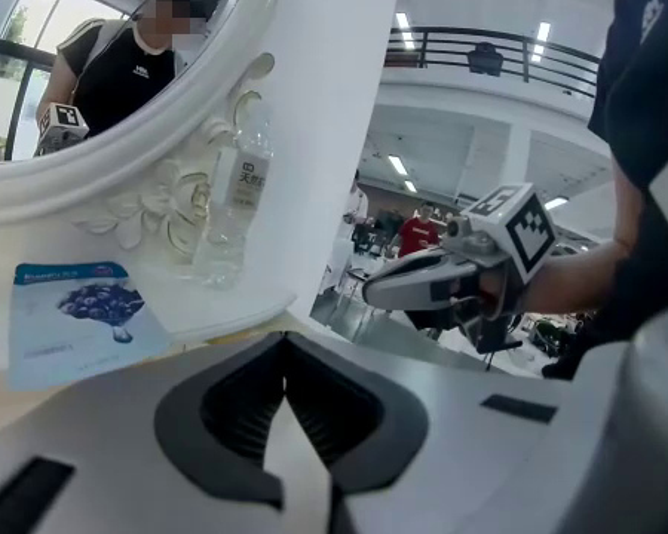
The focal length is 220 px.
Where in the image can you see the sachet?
[76, 318]

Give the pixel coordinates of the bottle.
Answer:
[236,200]

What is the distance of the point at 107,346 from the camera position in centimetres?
10.7

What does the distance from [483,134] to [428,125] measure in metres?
0.723

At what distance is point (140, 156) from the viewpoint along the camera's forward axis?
5.93 inches

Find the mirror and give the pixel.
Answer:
[34,25]

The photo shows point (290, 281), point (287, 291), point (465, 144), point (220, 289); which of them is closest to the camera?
point (220, 289)

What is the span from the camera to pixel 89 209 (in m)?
0.134

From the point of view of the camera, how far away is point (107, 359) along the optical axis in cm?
10.1

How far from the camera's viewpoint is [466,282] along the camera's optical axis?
7.82 inches

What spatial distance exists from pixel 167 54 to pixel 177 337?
0.307 m

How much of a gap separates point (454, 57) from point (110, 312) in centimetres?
385.4

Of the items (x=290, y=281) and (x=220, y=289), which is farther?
(x=290, y=281)

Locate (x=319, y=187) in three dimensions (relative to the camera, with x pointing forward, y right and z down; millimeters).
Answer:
(582, -34, -213)

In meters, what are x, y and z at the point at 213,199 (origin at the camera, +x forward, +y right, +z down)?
(0.214, -0.131, -0.072)

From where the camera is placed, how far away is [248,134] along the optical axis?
206 mm

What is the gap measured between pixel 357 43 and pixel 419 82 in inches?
91.42

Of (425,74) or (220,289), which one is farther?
(425,74)

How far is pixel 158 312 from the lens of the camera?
0.169 meters

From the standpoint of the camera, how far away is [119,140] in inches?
4.93
